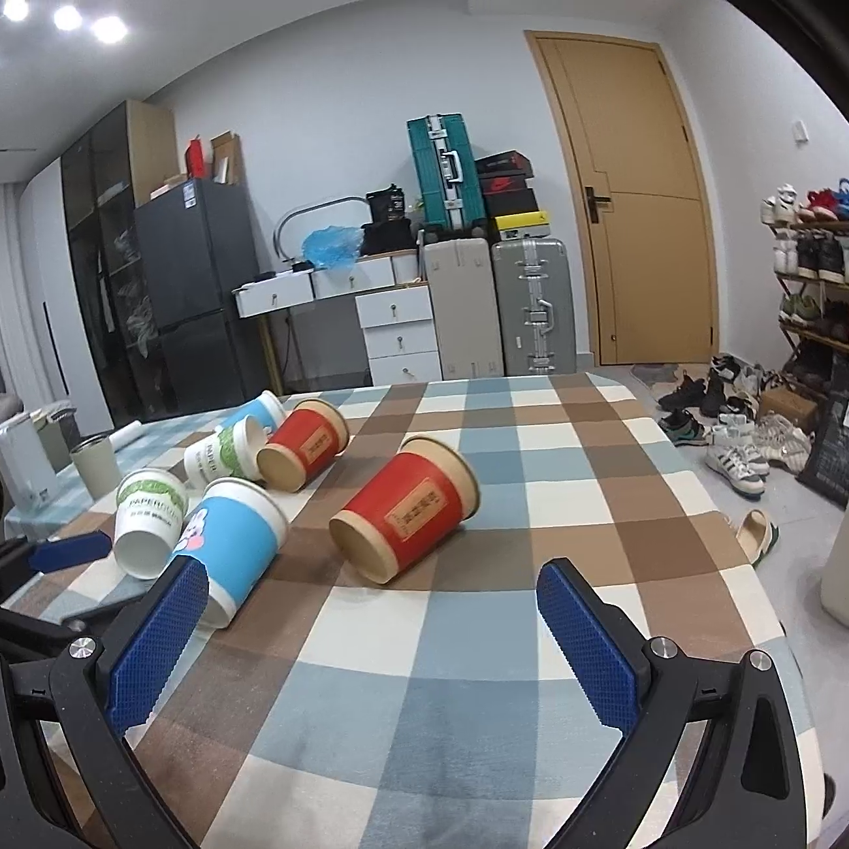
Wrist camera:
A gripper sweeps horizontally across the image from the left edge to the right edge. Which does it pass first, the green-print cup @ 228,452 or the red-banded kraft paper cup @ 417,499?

the green-print cup

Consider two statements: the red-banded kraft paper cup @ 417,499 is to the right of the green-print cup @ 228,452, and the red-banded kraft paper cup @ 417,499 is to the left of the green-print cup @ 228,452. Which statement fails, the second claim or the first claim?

the second claim

